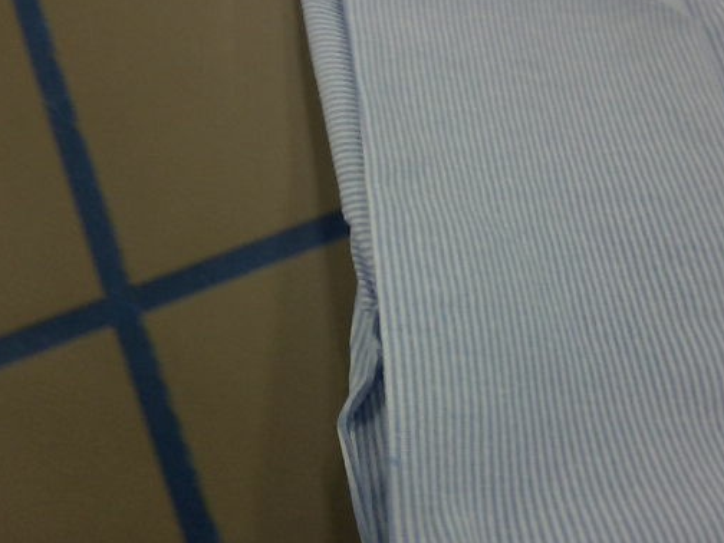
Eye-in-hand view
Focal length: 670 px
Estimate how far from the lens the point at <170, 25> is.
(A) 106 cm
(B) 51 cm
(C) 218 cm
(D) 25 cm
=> D
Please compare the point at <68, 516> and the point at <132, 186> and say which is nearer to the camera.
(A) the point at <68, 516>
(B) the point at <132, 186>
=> A
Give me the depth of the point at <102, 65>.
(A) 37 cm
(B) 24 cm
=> B
